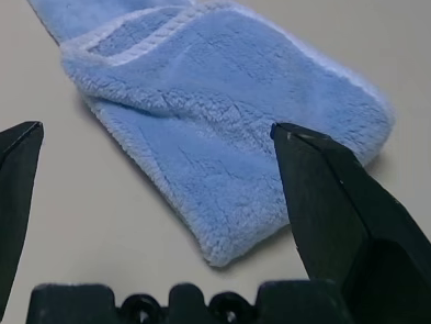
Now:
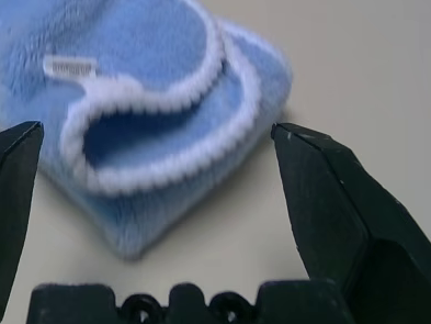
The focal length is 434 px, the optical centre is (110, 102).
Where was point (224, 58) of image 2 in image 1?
moved
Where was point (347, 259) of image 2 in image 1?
on the gripper
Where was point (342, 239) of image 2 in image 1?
on the gripper
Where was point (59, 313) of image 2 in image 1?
on the gripper
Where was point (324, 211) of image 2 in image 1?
on the gripper
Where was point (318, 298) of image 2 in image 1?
on the gripper
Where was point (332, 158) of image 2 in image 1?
on the gripper
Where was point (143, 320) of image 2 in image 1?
on the gripper
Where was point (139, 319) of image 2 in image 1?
on the gripper
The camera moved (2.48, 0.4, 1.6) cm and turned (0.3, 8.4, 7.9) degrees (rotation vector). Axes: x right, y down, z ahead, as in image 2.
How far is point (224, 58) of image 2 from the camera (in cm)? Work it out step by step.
Match in image 1: it moved, so can't triangulate
Estimated depth ≈ 18.6 cm
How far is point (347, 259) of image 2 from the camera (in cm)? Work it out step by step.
Match in image 1: it moves with the camera, so can't triangulate
Estimated depth ≈ 8.1 cm
